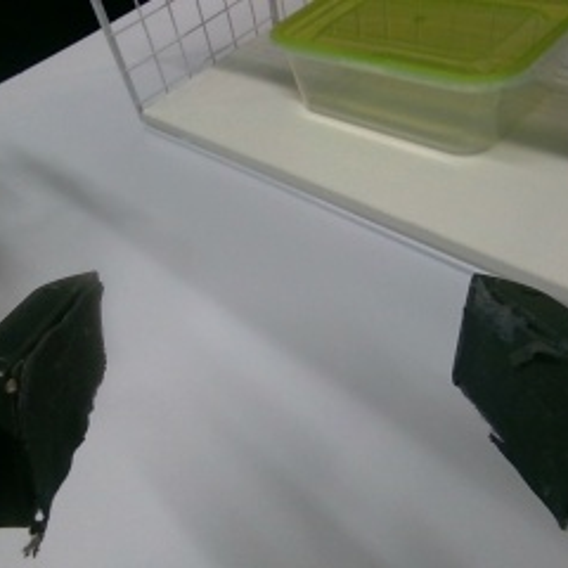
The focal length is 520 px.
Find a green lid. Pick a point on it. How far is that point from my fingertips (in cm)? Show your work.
Where the fingertips would meet: pixel (268, 323), depth ≈ 11.2 cm
Green lid: pixel (453, 29), depth ≈ 32.7 cm
Forward = object depth − fingertip depth = 32.7 − 11.2 = 21.5 cm
Right of the fingertips ≈ 13.6 cm
Down from the fingertips ≈ -17.2 cm
Total distance = √(forward² + right² + down²) = √(21.5² + 13.6² + (-17.2)²) = 30.7 cm
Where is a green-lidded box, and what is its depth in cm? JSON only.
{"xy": [427, 69], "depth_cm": 23.9}
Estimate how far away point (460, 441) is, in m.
0.187
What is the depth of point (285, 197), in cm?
30.3
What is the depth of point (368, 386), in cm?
21.0
